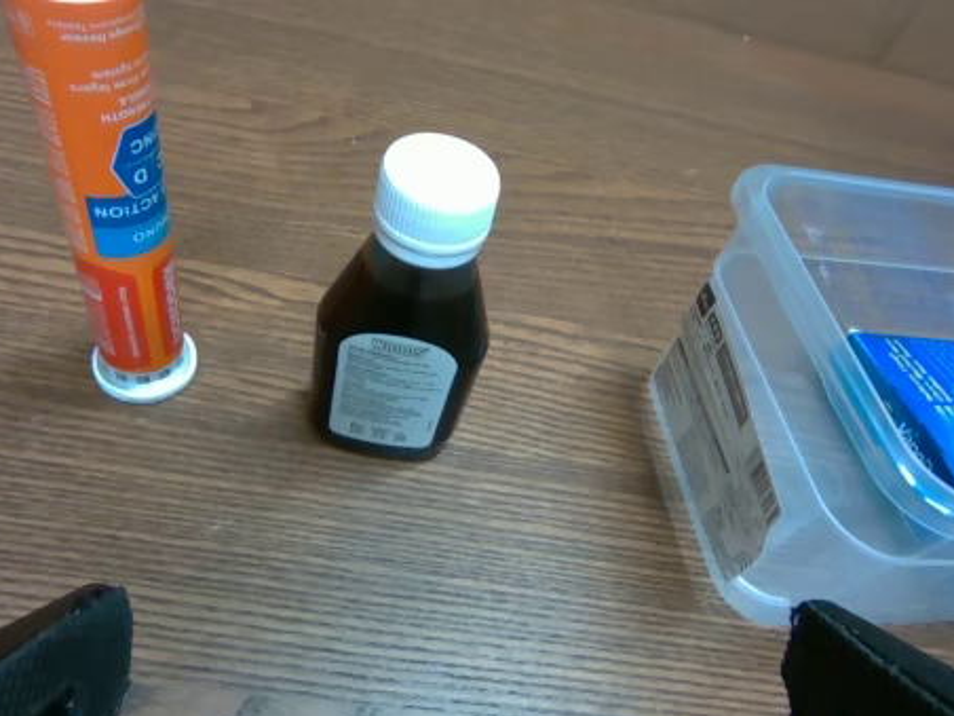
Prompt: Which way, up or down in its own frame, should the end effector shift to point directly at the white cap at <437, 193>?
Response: Up

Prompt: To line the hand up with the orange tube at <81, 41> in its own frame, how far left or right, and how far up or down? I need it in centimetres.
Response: 7.6cm to the left, then 7.4cm up

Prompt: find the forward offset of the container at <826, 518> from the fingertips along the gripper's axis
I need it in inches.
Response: 2.7in

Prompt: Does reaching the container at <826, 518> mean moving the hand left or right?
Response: Right

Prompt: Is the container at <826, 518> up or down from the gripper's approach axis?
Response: Down

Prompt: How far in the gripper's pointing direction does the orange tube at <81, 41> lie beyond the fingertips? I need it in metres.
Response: 0.085m

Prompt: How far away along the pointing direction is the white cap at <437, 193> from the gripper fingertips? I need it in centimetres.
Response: 9.1cm

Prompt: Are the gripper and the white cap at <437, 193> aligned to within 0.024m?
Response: Nope

